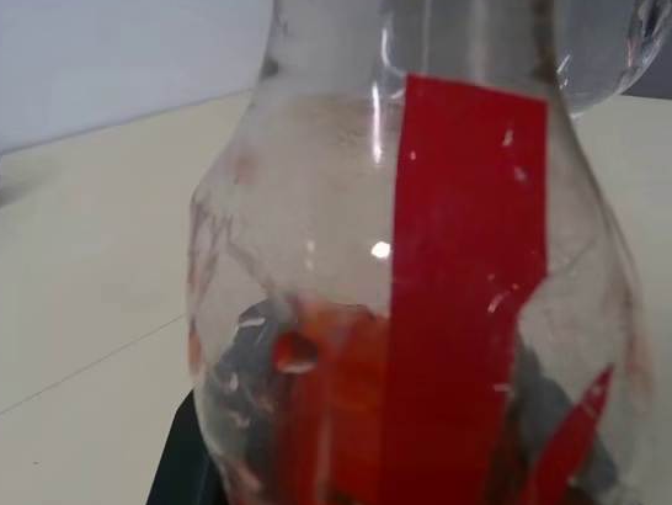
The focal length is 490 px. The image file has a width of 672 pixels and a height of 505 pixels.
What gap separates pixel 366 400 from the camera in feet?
0.341

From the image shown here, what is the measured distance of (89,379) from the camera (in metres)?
0.210

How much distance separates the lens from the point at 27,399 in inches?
7.93

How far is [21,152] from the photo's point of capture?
51.3cm

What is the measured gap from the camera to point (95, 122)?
566 mm

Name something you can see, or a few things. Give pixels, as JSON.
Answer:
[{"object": "red drink", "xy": [337, 460]}, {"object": "bottle", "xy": [417, 290]}]

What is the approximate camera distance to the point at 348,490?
0.051m

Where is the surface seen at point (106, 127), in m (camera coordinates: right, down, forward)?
(-0.281, -0.153, 0.583)

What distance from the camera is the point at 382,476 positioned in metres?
0.053

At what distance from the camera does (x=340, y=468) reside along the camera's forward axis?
0.055 m
